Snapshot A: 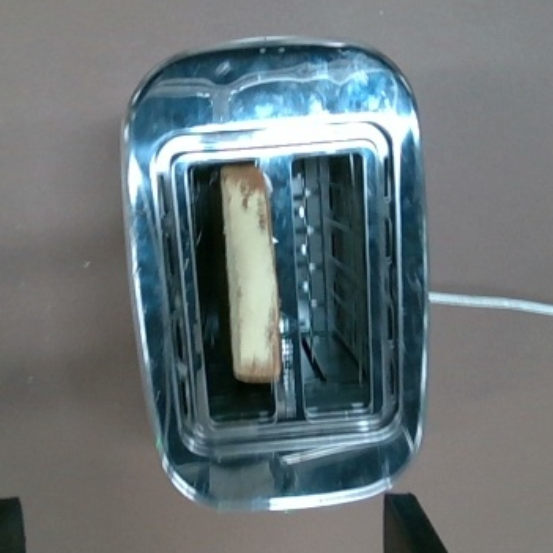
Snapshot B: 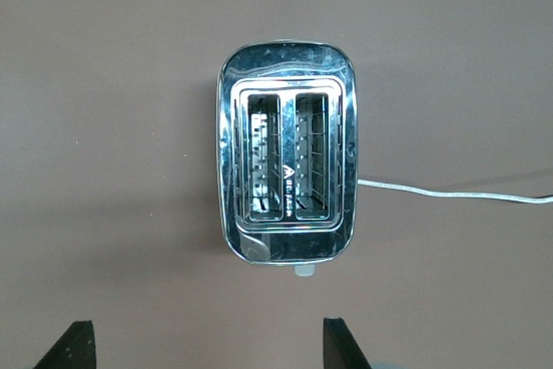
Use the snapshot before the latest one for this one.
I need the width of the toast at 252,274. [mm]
23
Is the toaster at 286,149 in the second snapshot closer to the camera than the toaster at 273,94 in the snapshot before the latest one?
no
